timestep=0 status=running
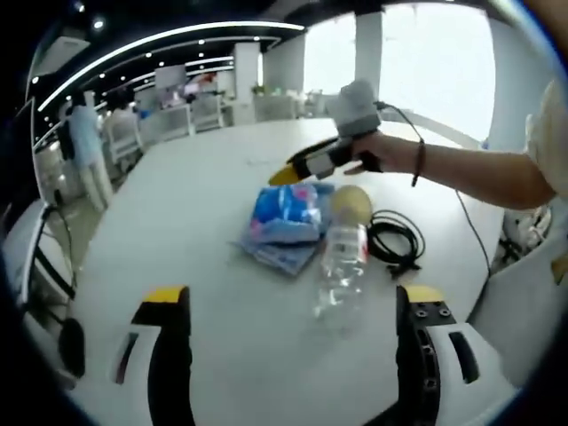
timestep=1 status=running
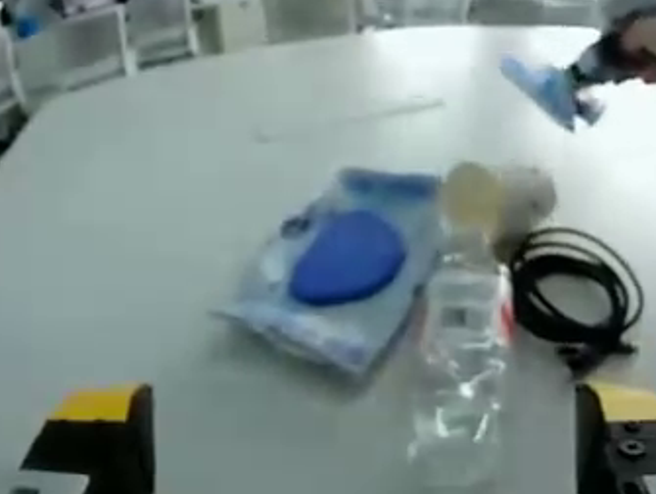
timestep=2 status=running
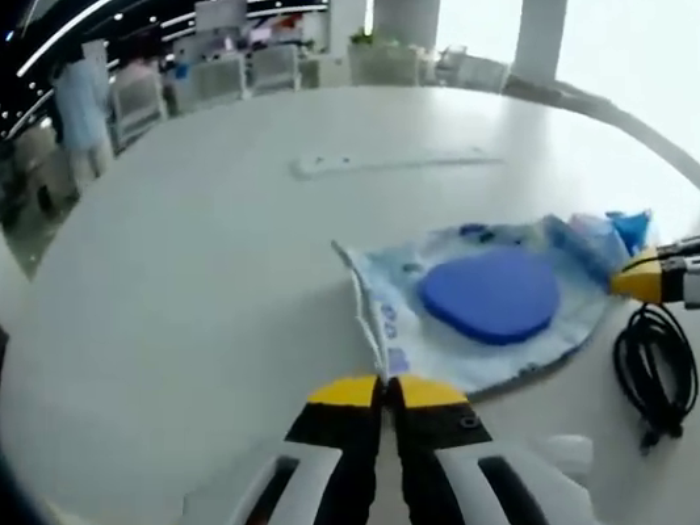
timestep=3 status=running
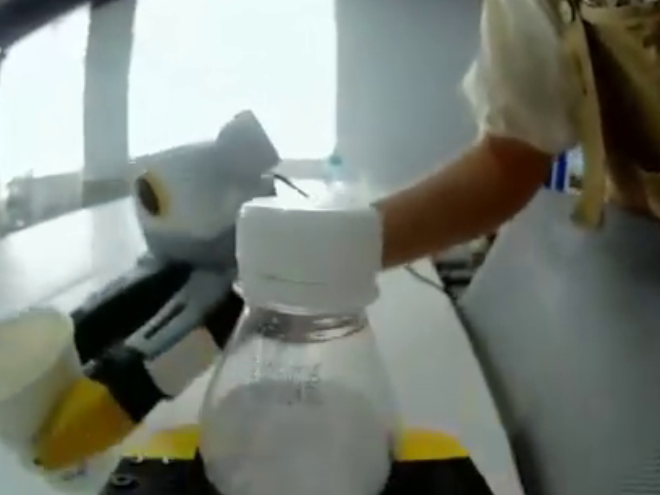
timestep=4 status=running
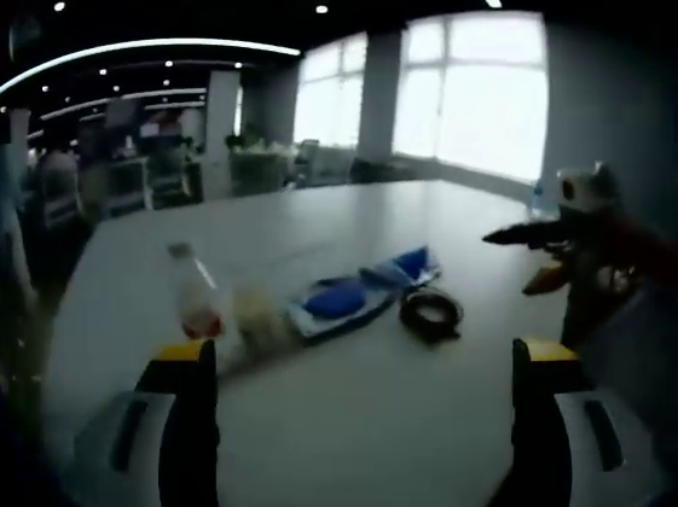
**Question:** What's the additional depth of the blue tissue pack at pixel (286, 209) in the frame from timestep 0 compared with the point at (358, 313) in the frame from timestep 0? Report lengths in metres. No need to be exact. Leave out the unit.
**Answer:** 0.10

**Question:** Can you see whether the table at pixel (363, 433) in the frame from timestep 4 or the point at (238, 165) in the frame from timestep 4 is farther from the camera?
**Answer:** point at (238, 165) in the frame from timestep 4

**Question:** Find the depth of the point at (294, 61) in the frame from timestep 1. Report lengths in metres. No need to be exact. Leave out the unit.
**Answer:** 0.83

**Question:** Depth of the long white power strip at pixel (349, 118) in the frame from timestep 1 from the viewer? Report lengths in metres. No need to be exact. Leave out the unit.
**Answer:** 0.55

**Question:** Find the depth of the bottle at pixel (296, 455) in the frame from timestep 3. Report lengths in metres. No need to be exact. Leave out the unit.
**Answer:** 0.07

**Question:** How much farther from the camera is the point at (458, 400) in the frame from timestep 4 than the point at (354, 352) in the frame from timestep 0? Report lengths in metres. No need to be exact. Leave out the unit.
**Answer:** 0.11

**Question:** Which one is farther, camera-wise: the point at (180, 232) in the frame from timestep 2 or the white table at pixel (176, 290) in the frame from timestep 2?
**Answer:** point at (180, 232) in the frame from timestep 2

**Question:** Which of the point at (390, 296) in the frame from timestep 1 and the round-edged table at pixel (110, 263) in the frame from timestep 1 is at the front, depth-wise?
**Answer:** point at (390, 296) in the frame from timestep 1

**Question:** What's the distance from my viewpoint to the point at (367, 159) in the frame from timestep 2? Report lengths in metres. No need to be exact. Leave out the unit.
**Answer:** 0.32

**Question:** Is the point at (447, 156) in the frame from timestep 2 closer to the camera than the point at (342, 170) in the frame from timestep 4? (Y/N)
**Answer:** Y

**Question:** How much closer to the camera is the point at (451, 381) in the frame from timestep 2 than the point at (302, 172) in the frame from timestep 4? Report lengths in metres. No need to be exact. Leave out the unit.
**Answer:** 2.72

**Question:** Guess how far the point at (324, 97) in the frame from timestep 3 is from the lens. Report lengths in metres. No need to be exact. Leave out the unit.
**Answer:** 2.32

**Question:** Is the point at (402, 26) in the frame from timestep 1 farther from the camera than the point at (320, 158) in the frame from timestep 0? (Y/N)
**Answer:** Y

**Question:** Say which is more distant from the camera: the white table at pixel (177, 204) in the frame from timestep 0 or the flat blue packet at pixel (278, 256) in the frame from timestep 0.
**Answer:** white table

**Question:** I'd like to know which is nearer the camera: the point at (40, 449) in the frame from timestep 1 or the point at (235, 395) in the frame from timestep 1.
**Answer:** point at (40, 449) in the frame from timestep 1

